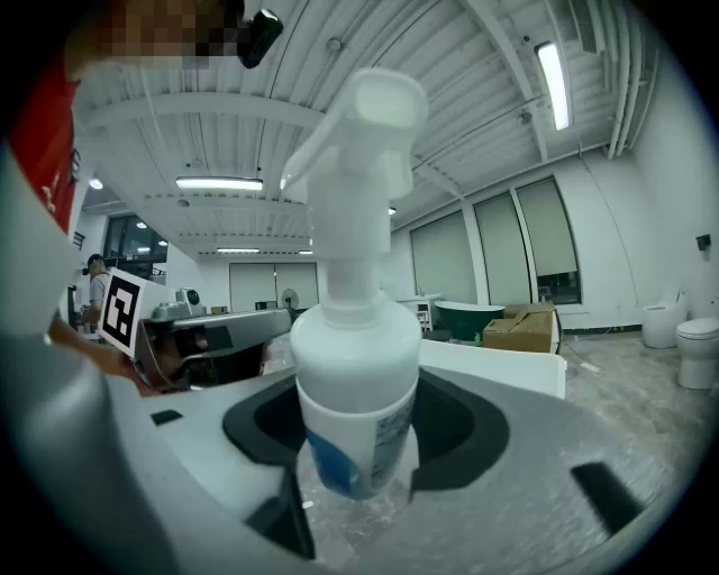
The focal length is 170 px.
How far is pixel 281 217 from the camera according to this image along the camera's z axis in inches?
140.61

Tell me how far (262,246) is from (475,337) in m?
5.70

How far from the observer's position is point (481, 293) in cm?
287.5

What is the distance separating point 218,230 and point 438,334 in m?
5.31

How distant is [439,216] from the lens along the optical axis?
3570 millimetres

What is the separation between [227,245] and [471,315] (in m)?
6.09

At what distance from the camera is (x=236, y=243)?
4.16m

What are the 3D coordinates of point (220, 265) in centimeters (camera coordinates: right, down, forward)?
(-502.2, -65.1, 499.6)

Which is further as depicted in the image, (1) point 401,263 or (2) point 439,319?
(1) point 401,263

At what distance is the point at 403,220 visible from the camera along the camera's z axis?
419.9cm

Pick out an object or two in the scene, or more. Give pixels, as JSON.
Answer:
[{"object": "white pump bottle", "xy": [355, 370]}]

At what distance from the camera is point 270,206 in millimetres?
2855

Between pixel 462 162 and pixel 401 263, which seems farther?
pixel 401 263

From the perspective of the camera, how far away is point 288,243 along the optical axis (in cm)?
486.2

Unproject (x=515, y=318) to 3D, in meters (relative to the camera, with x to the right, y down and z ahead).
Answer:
(1.968, 0.445, 1.723)

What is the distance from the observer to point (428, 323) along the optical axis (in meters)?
3.37

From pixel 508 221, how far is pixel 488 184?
0.76 m

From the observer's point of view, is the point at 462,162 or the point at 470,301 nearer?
the point at 462,162
